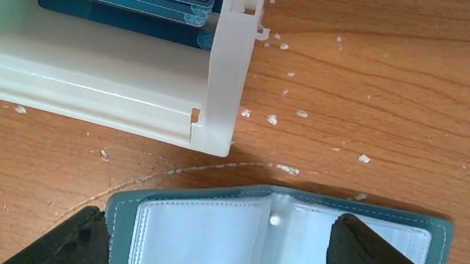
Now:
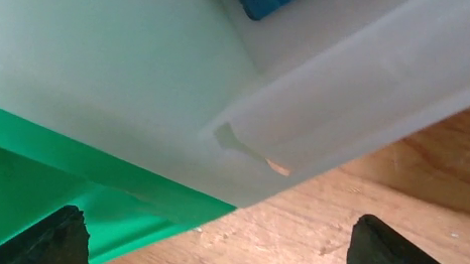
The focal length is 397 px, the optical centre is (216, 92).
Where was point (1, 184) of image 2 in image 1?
out of view
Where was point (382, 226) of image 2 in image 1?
on the gripper
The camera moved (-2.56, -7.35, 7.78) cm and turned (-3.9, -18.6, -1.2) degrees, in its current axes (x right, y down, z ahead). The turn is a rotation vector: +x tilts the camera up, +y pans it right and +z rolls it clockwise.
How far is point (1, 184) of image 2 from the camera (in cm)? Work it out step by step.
Match in image 1: out of view, so can't triangulate
Depth ≈ 14.2 cm
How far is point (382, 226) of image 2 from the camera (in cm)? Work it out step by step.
Match in image 1: it moves with the camera, so can't triangulate
Depth ≈ 8.1 cm
